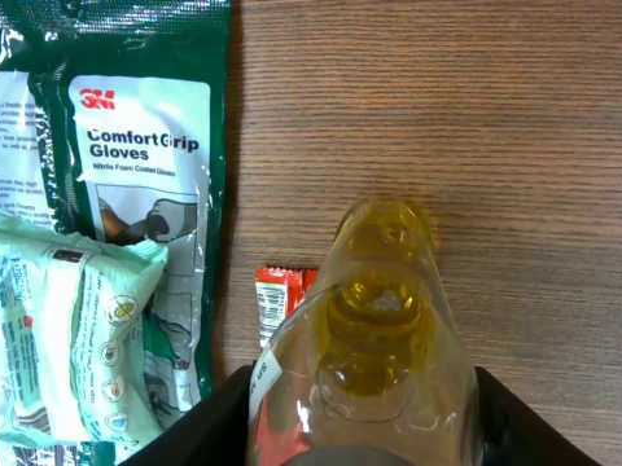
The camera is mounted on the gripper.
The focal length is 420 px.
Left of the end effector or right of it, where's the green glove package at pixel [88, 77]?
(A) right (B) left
(B) left
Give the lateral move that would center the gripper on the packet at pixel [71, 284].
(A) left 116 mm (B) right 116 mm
(A) left 116 mm
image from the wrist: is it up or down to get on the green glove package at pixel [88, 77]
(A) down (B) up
(B) up
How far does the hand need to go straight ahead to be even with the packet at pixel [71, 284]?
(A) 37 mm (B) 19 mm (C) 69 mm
(C) 69 mm
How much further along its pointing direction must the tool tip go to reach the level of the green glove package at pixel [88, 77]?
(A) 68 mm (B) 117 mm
(B) 117 mm
